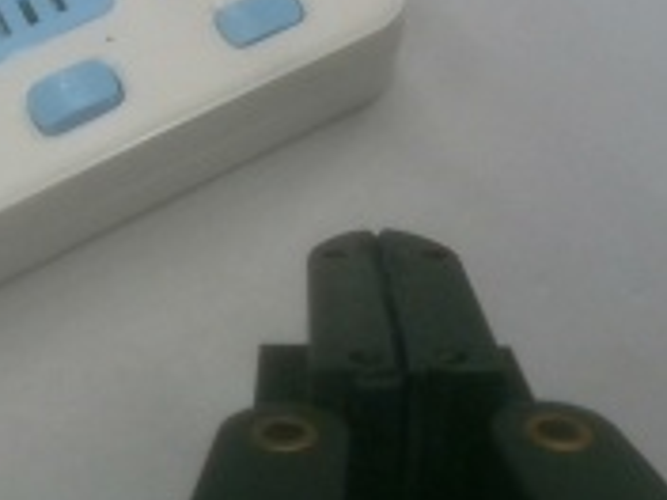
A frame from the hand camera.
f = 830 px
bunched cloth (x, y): Not visible
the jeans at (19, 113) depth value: Not in frame
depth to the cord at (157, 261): Not visible
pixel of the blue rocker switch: (77, 96)
